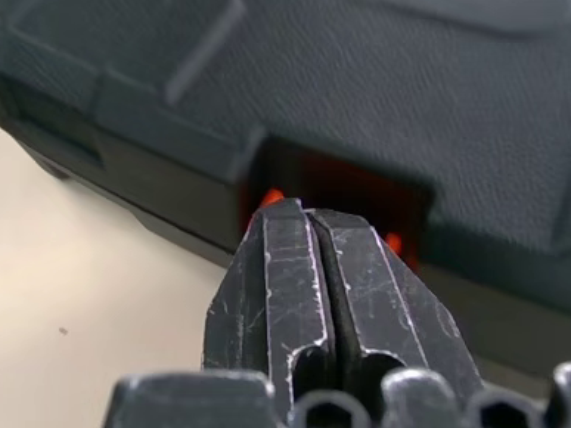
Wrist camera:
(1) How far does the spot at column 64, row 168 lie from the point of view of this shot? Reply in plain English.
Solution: In camera coordinates, the spot at column 64, row 168 has a depth of 164 mm.
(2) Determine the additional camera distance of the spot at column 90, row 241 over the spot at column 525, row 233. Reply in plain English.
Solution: The depth offset of the spot at column 90, row 241 relative to the spot at column 525, row 233 is 77 mm.
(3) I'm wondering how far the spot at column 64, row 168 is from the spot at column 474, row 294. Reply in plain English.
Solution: Measured point to point, the spot at column 474, row 294 and the spot at column 64, row 168 are 115 mm apart.
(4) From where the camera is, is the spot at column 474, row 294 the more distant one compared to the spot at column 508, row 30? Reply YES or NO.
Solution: NO
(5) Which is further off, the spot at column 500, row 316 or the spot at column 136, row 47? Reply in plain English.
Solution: Between the spot at column 136, row 47 and the spot at column 500, row 316, the one that lies farther from the camera is the spot at column 136, row 47.
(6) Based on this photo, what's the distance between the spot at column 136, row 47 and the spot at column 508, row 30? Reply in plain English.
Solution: The vector from the spot at column 136, row 47 to the spot at column 508, row 30 has a length of 85 mm.
